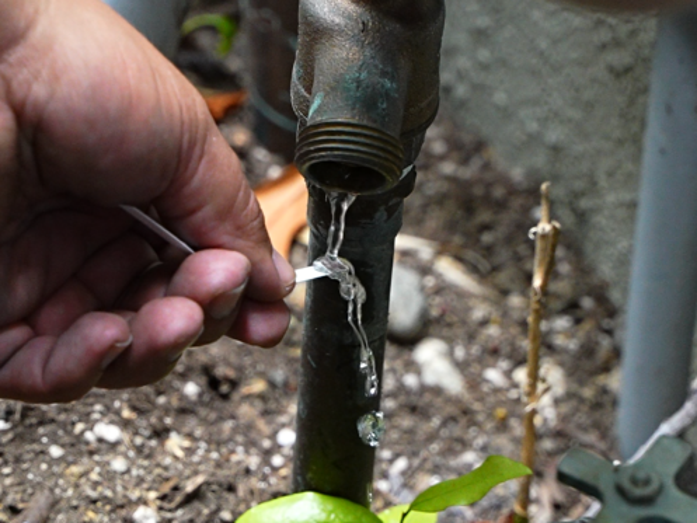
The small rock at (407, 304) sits 0.510 meters from the camera.
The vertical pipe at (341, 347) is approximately 0.020 meters in width.
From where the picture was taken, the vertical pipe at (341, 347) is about 0.331 meters away.
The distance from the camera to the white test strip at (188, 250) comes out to 0.328 meters.
